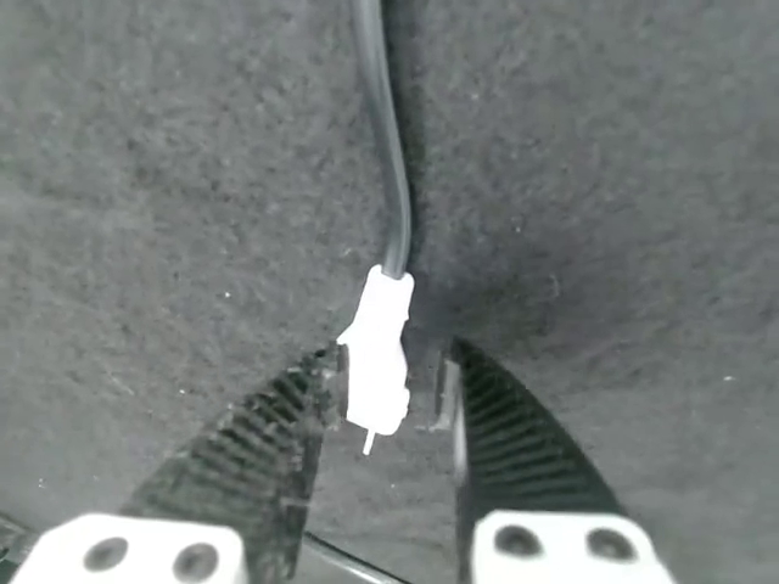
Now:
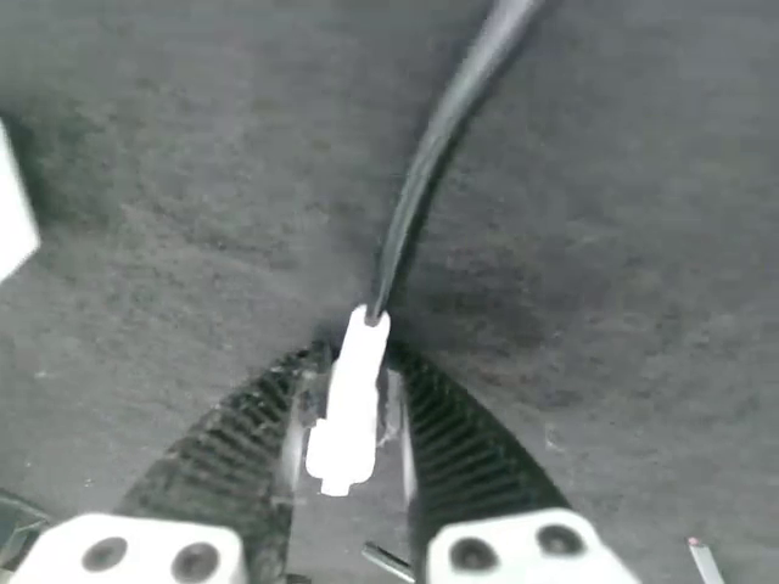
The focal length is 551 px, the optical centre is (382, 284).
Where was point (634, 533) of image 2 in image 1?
hidden
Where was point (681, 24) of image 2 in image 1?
out of view
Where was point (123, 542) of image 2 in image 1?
on the gripper
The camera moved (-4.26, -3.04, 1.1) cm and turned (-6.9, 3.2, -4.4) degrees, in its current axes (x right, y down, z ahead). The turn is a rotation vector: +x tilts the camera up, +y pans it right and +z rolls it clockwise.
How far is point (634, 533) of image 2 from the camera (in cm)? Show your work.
Match in image 1: hidden, so can't triangulate
Depth ≈ 16.3 cm
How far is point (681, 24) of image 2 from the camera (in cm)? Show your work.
Match in image 1: out of view, so can't triangulate
Depth ≈ 6.3 cm
